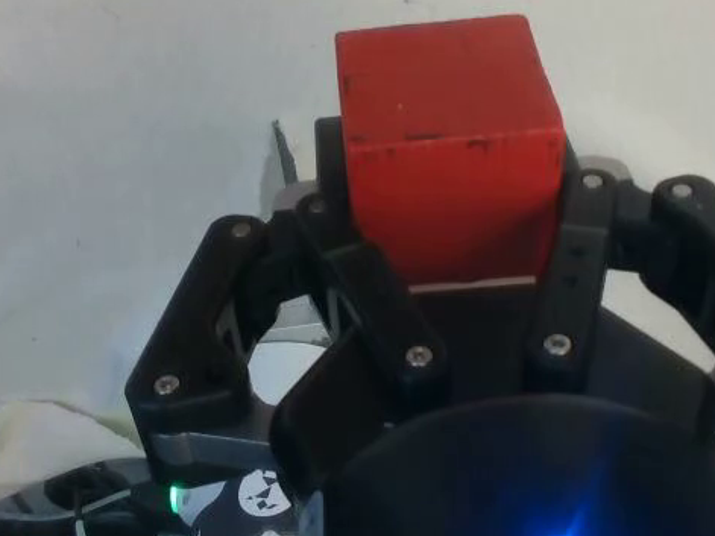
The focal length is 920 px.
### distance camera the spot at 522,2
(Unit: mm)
492 mm

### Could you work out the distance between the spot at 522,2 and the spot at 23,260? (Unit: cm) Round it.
34 cm

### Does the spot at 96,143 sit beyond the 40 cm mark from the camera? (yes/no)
Yes

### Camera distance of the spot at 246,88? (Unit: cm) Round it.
51 cm

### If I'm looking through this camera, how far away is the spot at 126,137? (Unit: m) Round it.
0.53 m

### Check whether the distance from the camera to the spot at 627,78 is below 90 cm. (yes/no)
Yes

